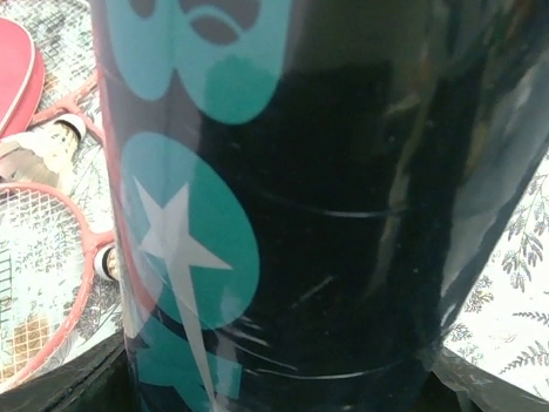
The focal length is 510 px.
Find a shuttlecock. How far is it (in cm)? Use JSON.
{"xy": [33, 153], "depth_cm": 40.2}
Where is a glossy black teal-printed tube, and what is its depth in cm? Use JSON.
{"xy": [333, 114], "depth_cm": 5.3}
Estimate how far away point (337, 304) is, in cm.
7.0
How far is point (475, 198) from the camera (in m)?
0.064
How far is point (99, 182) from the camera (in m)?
0.440
